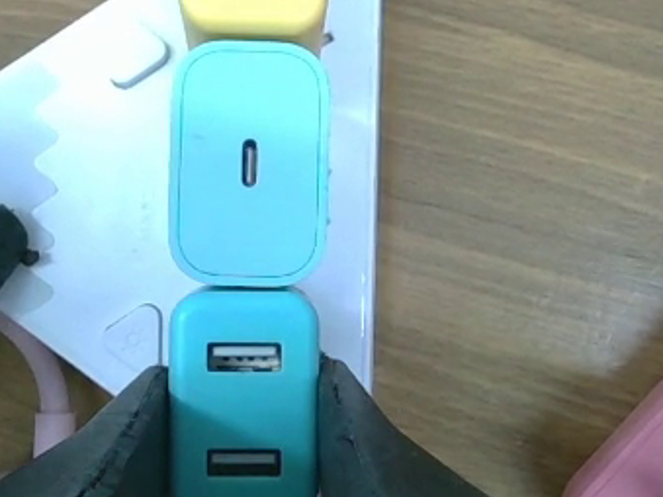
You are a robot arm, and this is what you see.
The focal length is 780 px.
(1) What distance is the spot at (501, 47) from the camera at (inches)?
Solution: 8.0
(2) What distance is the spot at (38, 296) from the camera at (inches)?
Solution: 6.7
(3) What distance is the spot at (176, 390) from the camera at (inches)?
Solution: 5.0
